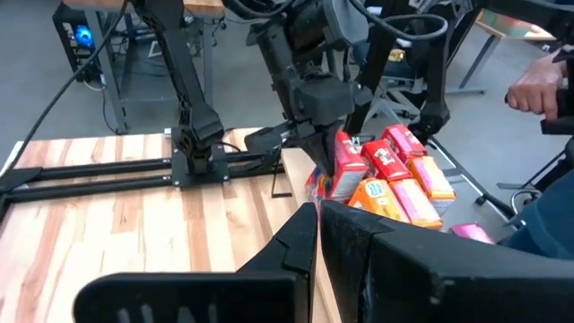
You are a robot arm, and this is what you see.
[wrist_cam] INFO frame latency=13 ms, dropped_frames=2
Compute the depth of the point at x=466, y=163 in camera coordinates. 2.28m
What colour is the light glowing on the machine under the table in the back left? The light is blue.
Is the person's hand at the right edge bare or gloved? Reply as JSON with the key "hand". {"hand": "bare"}
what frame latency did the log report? 13 ms
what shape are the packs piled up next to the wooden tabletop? Rectangular, box-like
